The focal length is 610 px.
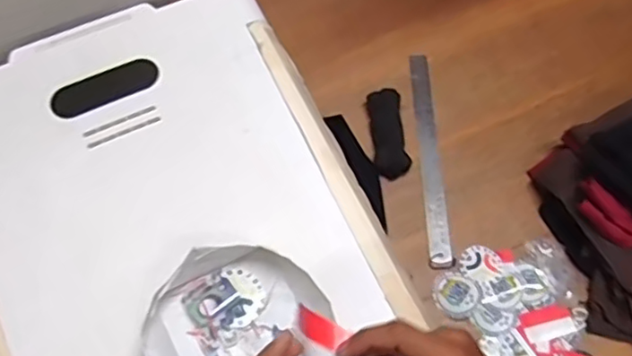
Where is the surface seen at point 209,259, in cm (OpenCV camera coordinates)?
(-10.2, 7.8, 59.0)

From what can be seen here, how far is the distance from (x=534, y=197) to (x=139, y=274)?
52.6cm

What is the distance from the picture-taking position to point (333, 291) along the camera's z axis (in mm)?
622

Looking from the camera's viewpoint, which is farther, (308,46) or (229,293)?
(308,46)

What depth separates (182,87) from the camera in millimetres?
711

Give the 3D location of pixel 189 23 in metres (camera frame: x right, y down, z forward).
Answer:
(-0.148, -0.181, 0.736)

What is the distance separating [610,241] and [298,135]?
0.41m

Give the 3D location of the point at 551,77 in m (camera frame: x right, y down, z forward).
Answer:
(0.355, -0.151, 0.910)

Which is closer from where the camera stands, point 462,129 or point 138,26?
point 138,26

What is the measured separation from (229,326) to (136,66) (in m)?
0.33

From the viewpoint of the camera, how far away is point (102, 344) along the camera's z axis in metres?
0.60

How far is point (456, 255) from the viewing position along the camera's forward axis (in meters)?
0.81

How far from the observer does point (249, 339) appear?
0.58 m

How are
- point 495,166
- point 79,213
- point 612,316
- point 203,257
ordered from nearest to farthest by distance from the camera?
point 203,257 → point 79,213 → point 612,316 → point 495,166

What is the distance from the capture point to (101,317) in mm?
620

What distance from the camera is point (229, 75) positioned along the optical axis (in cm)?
71.0

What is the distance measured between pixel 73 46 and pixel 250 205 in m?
0.29

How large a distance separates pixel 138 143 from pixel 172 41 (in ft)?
0.42

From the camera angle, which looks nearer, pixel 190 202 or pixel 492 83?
pixel 190 202

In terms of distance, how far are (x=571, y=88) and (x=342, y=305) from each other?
52.2 cm

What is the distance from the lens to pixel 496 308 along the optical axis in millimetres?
756

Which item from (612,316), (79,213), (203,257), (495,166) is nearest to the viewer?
(203,257)

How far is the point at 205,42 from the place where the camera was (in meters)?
0.73
